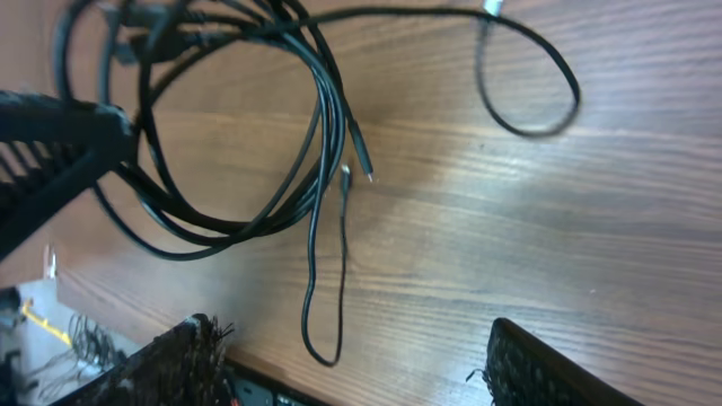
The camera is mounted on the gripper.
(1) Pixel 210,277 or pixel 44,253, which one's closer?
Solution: Of pixel 44,253 and pixel 210,277, the one in front from the camera's view is pixel 210,277.
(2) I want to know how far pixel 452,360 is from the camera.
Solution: Relative to the camera, pixel 452,360 sits at a depth of 15.4 in.
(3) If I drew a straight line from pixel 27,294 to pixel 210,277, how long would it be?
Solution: The Euclidean distance from pixel 27,294 to pixel 210,277 measures 137.9 in.
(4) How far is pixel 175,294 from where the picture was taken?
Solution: The z-distance from the camera to pixel 175,294 is 24.1 in.
